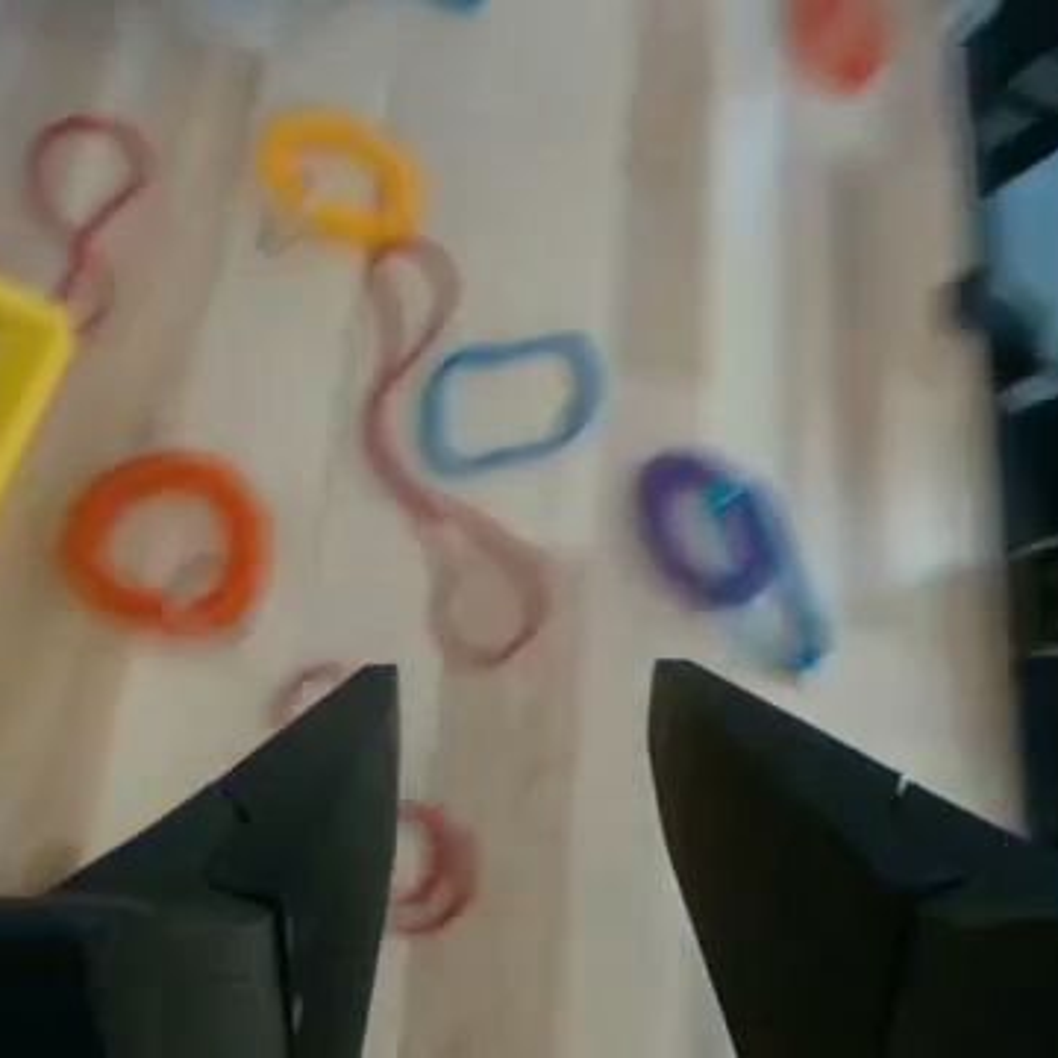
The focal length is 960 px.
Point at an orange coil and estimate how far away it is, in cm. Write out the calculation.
Location: (154, 474)
Edges: (60, 542), (268, 542)
Size in the image = 268 - 60 = 208 px
Physical size ≈ 5.4 cm
Distance from the camera = focal length * physical size / size in the image = 960 * 5.4 / 208 = 24.9 cm
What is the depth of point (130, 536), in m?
0.255
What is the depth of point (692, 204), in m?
0.373
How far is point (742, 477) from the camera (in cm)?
34.3
